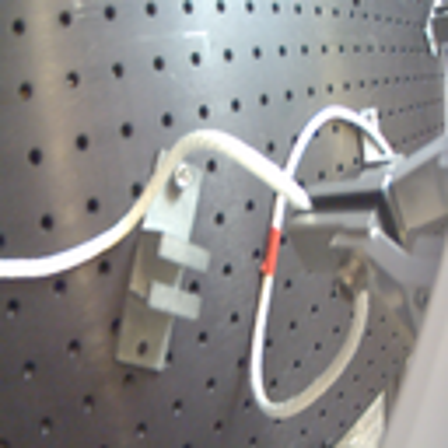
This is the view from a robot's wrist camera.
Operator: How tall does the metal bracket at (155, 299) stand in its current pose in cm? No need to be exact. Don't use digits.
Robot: three centimetres
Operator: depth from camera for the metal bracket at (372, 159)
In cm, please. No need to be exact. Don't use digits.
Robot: thirty-two centimetres
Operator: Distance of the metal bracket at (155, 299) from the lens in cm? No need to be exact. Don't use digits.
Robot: seventeen centimetres
